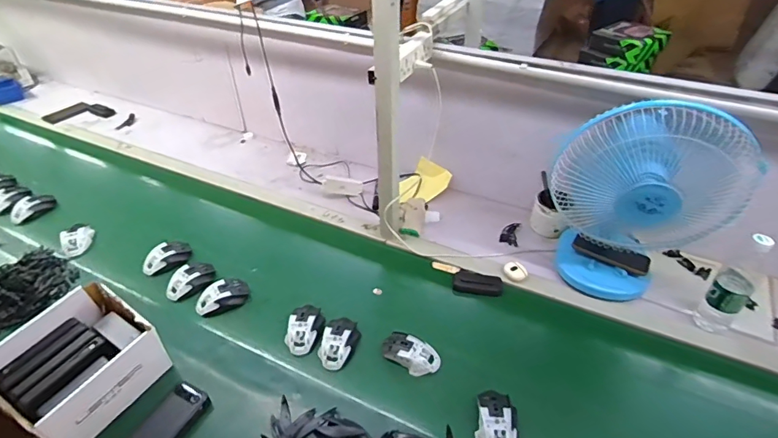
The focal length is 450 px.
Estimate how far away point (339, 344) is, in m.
0.901
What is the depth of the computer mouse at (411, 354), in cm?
90.6
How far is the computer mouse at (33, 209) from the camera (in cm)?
128.0
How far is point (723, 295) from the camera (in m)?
0.909
